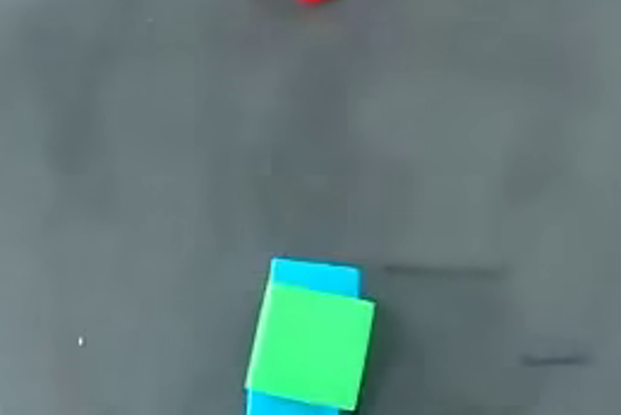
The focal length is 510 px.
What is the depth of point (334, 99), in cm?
21.3
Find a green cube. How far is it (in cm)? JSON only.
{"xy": [312, 337], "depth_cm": 13.4}
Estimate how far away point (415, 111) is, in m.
0.21
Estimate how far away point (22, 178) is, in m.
0.20
